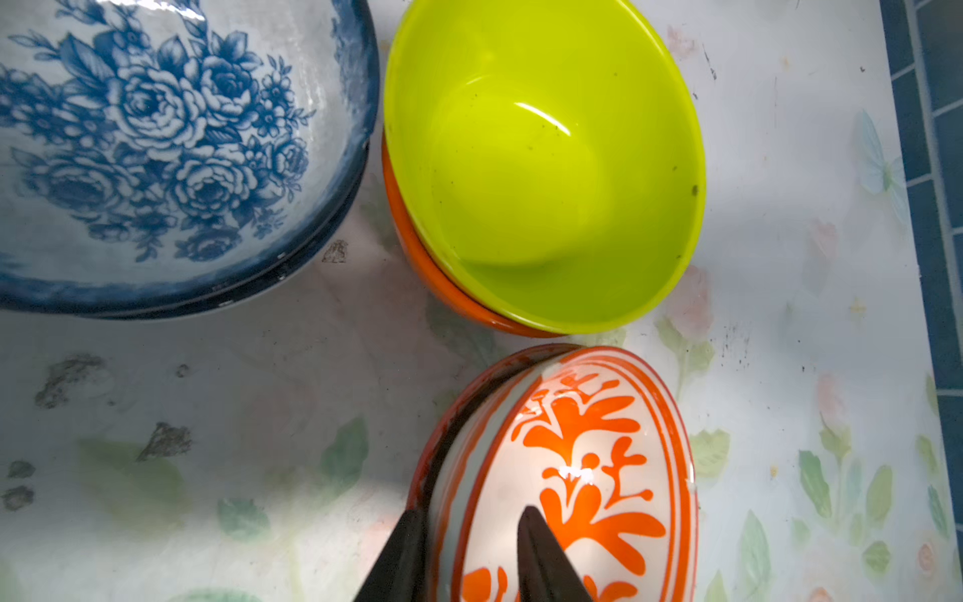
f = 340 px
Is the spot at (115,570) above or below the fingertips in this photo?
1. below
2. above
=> 1
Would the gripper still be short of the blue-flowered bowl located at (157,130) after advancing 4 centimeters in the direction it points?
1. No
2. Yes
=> 2
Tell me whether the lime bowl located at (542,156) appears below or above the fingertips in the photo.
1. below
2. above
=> 2
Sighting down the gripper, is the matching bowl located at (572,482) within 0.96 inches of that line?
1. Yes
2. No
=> 2
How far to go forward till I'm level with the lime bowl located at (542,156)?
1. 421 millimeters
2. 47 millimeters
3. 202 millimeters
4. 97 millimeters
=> 4
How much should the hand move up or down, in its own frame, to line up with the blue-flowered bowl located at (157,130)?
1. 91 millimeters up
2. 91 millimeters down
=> 1
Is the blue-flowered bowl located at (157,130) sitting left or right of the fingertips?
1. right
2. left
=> 2
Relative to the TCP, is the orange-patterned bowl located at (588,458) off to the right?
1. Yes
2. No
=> 1
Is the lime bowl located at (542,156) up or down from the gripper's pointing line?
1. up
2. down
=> 1
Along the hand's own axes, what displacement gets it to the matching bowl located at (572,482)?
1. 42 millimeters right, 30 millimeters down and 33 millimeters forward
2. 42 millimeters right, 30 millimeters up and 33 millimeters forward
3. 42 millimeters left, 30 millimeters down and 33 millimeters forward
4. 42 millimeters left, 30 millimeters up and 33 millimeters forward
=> 1
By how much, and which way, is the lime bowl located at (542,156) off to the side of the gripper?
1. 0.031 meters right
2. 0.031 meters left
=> 1
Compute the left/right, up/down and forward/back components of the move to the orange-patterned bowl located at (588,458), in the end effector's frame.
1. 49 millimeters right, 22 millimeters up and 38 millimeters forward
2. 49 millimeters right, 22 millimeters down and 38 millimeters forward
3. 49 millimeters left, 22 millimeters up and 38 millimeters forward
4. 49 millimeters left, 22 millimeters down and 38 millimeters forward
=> 2
